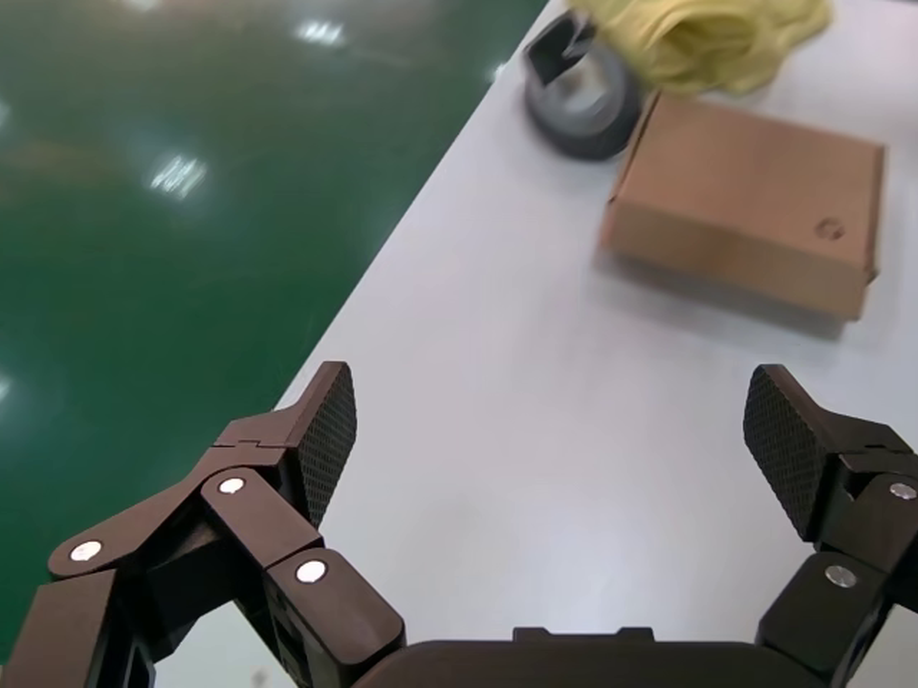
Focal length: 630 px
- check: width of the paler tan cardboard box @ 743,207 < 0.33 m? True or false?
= true
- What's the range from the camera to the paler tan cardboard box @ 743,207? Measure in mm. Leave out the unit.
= 500
